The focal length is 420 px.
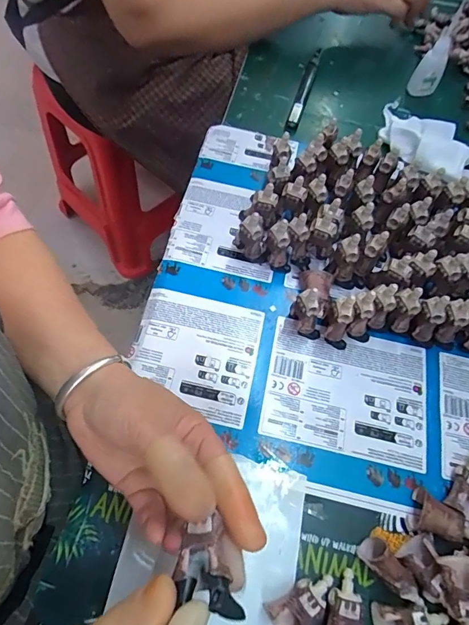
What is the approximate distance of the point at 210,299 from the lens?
0.387 m

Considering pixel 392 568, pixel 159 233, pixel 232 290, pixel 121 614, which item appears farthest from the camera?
pixel 159 233

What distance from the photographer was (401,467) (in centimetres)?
33.5

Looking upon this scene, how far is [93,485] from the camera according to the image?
0.310 metres

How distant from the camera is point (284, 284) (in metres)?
0.406

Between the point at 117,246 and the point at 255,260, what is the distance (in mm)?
837

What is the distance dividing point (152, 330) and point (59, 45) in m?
0.593

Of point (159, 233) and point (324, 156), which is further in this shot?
point (159, 233)

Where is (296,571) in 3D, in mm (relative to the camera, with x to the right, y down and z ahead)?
(43, 183, 297)

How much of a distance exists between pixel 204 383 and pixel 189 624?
0.183 m

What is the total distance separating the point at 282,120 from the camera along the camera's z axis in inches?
19.95

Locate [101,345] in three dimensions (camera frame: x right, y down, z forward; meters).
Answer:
(-0.096, 0.024, 0.295)

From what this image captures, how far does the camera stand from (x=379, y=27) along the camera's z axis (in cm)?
55.4

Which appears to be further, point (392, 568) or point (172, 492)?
point (392, 568)

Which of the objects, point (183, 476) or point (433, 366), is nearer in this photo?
point (183, 476)

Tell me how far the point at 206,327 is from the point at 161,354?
4.7cm

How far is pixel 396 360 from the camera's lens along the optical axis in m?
0.378

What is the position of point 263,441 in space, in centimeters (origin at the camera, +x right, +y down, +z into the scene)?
(2.3, 10.3, 33.5)

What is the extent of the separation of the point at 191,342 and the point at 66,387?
120mm

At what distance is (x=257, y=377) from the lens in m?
0.362

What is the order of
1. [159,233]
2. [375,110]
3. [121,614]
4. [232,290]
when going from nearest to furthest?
[121,614] < [232,290] < [375,110] < [159,233]

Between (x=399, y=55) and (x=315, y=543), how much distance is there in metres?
0.607

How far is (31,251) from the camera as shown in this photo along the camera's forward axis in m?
0.329
